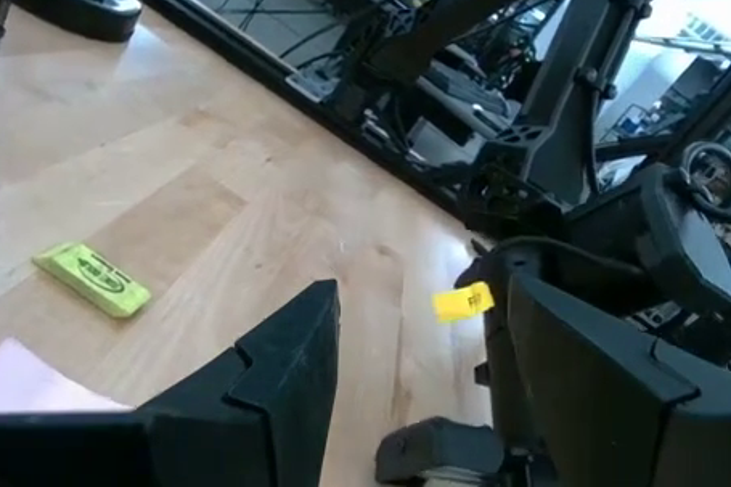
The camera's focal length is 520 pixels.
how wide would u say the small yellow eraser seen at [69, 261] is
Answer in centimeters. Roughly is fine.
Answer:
2 centimeters
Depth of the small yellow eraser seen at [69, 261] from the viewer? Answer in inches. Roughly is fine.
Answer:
9 inches
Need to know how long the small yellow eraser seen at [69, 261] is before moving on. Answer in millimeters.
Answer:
47 millimeters
